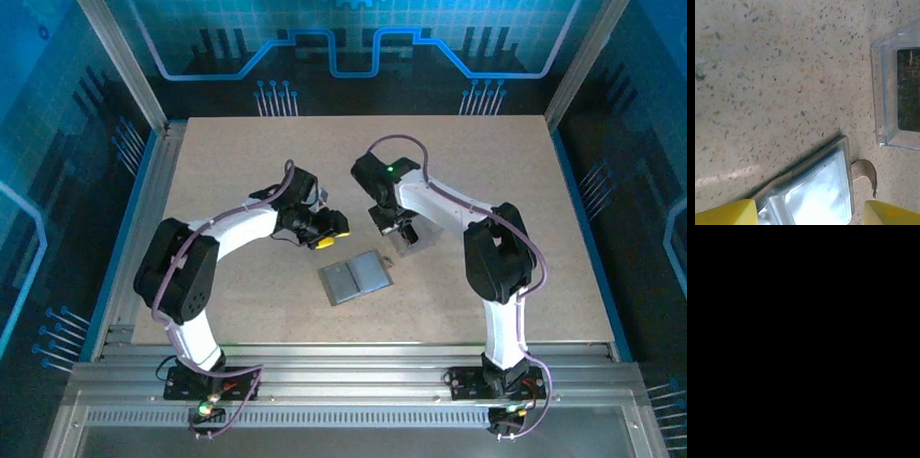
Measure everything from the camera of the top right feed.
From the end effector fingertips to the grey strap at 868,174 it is 16.8 cm.
